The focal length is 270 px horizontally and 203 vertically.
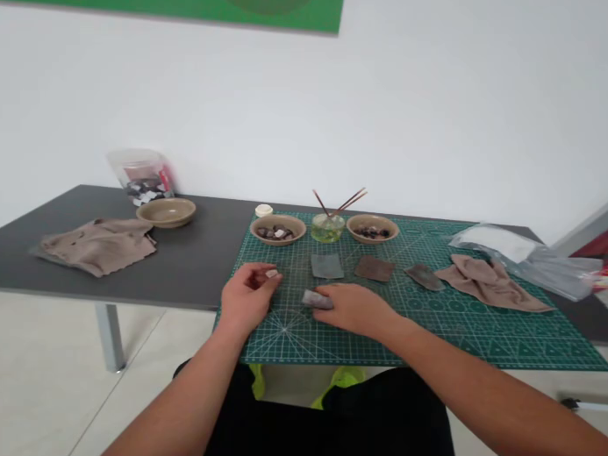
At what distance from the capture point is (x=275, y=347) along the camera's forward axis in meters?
0.394

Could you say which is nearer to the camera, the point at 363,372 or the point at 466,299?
the point at 466,299

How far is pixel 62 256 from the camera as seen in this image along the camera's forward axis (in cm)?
49.4

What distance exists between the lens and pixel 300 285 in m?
0.478

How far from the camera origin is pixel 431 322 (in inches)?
16.88

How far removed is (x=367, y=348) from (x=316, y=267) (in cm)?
19.7

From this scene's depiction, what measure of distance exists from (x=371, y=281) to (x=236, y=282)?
0.811 feet

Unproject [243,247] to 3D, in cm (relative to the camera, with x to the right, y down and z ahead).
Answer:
(-12.3, 5.4, 56.0)

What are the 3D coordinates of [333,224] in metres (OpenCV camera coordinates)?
(0.064, -0.009, 0.584)

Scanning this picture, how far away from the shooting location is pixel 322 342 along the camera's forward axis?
1.305ft

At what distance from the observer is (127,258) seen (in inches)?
20.12

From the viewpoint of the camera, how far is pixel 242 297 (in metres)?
0.382

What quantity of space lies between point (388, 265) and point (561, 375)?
1208 millimetres

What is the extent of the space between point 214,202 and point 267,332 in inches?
16.96

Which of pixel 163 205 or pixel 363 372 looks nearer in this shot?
pixel 163 205

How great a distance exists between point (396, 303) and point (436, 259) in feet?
0.604

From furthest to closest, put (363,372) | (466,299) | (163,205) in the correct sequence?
(363,372) > (163,205) > (466,299)

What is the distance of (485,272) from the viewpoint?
500mm

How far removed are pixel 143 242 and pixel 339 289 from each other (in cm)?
40.8

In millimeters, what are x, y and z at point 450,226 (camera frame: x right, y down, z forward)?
(375, -4, 685)

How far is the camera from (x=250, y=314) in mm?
372

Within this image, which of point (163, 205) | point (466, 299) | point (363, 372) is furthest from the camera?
point (363, 372)
